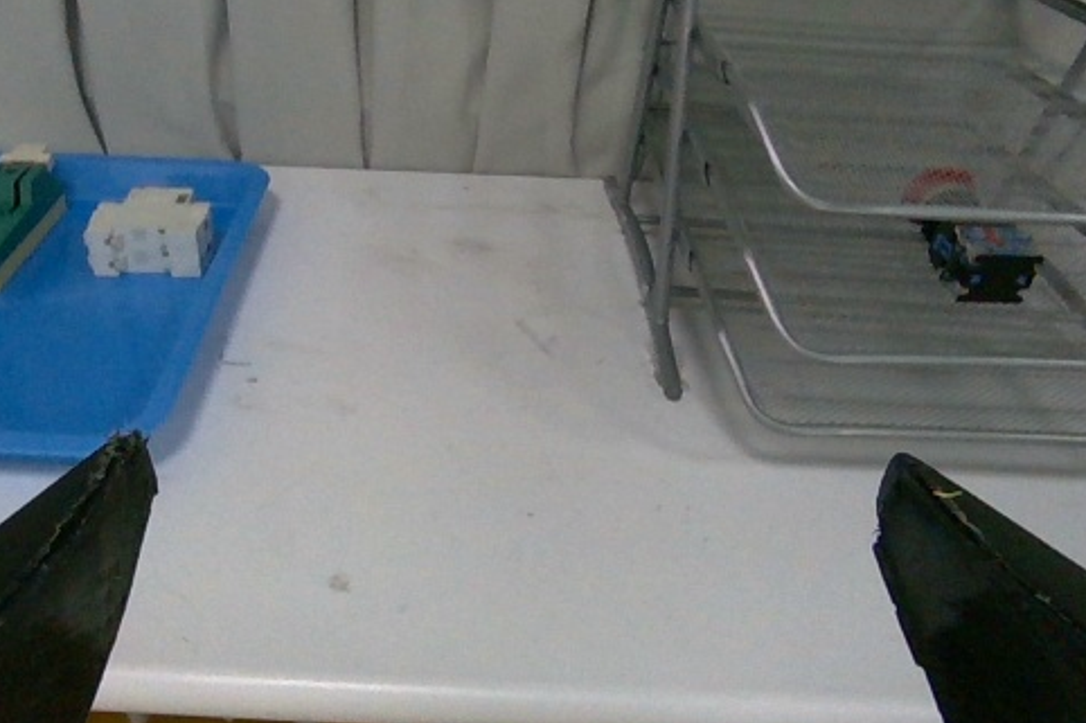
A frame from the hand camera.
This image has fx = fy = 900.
Going by the picture, should the white blocky component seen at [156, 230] be shifted left or right to make it less off-centre?
right

A crop window starts centred on the image; to move it farther from the green terminal block seen at [21, 203], should it slide left or right?
right

Would the test x > width / 2 evaluate to true for the white blocky component?
no

If this photo were cropped to just its left half, would most of the green terminal block seen at [21, 203] survive the crop?
yes

